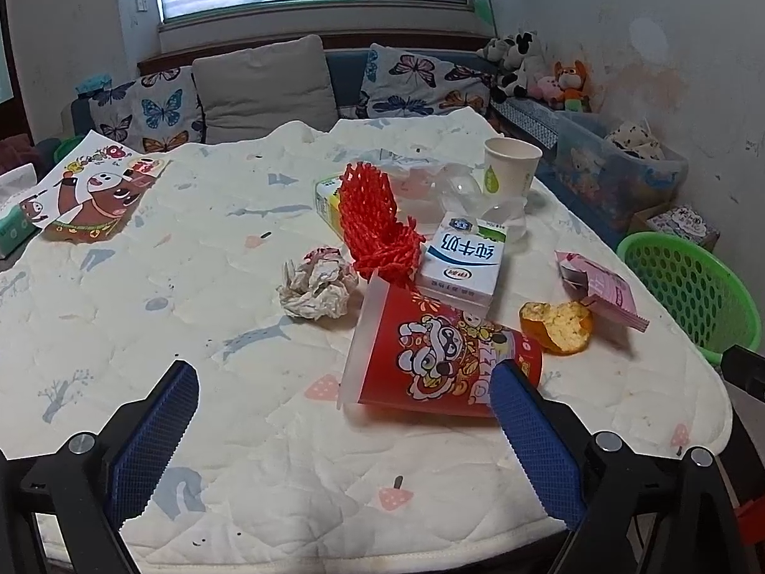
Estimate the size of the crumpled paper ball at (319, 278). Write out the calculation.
Physical size ≈ 6.1 cm
Opposite edges: (309, 319), (328, 247)
Apparent size = √((328 − 309)² + (319 − 247)²) = 74 px
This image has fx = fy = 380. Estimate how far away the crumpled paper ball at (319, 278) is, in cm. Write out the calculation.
Depth = focal length × physical size ÷ apparent size = 380 × 6.1 ÷ 74 = 31.3 cm
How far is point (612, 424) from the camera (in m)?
0.21
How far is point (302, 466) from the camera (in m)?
0.21
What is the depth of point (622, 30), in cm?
92.6
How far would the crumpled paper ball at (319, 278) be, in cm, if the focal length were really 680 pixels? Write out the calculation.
Depth = focal length × physical size ÷ apparent size = 680 × 6.1 ÷ 74 = 56.1 cm
